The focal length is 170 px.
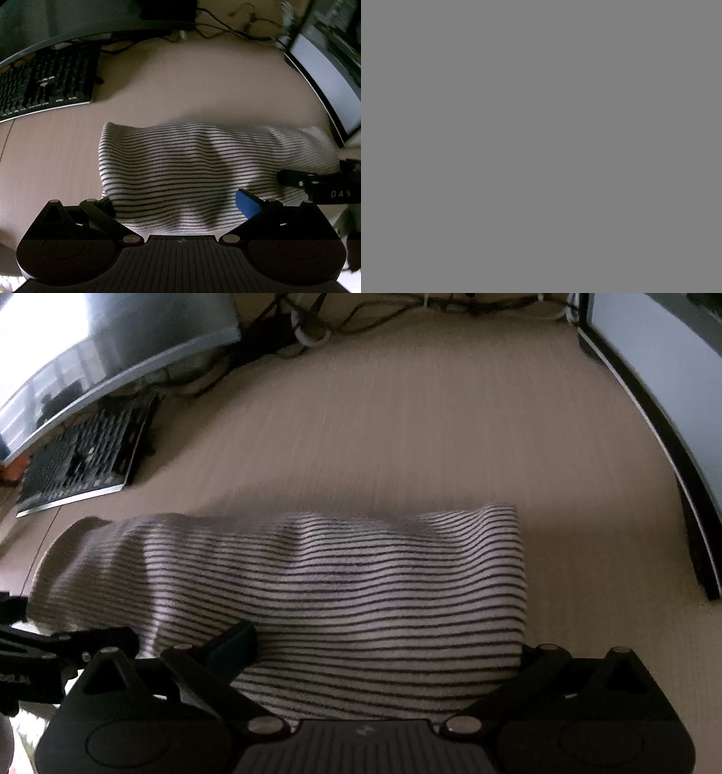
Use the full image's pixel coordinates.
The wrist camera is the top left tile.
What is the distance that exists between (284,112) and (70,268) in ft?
1.208

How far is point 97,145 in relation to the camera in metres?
0.215

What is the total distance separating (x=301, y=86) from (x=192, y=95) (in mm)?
341

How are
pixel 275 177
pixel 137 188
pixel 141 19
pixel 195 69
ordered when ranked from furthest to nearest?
pixel 195 69, pixel 141 19, pixel 275 177, pixel 137 188

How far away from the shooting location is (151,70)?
29.6 cm

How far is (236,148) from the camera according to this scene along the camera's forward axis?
0.169 m

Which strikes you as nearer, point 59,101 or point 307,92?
point 59,101

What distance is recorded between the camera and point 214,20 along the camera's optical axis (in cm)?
36.6

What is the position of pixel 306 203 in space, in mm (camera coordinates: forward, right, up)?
(78, 79, -33)

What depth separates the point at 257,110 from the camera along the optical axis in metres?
0.271

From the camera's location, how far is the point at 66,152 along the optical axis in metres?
0.204

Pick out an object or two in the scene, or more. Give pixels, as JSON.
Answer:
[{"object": "folded striped garment", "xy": [192, 166]}]

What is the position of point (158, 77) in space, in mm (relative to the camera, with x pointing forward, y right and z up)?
(288, -38, 134)

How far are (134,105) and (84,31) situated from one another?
175mm

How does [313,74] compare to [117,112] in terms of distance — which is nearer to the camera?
[117,112]

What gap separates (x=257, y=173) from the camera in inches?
6.22

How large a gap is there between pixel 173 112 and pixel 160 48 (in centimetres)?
20.9

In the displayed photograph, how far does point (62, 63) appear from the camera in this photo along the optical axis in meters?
0.230
